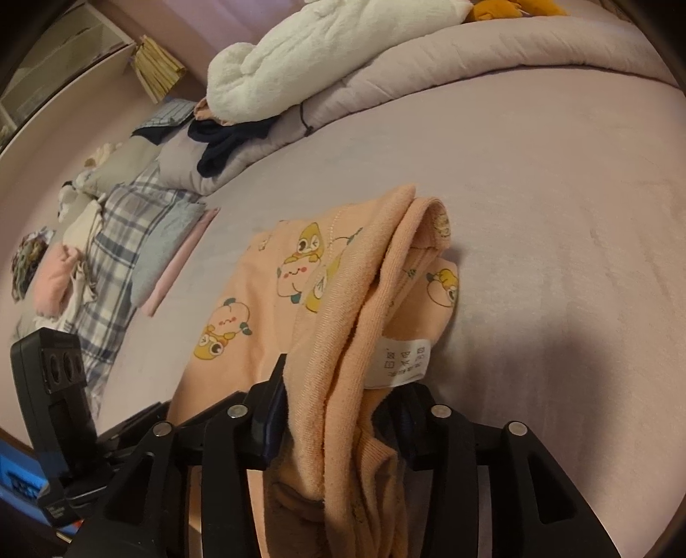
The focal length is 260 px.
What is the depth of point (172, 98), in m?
0.836
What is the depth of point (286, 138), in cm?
44.8
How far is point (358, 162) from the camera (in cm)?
24.5
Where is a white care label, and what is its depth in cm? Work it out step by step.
Pixel: (401, 360)
Opposite edges: (396, 385), (398, 340)
Apparent span = √((398 - 396)² + (385 - 340)²) = 45 px
Real span ≈ 1.6 cm
Distance from the camera = focal length · real span / apparent span = 260 · 1.6 / 45 = 9.2 cm
